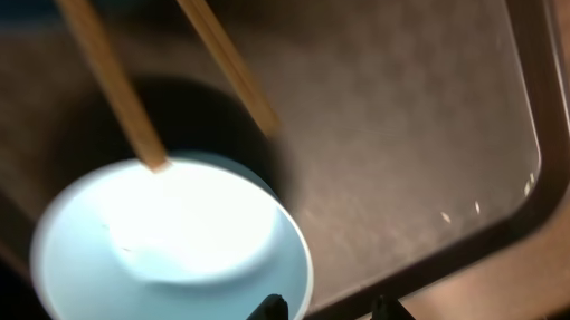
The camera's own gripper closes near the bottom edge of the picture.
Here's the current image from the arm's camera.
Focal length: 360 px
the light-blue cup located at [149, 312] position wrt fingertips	10cm to the left / 8cm down / 8cm forward
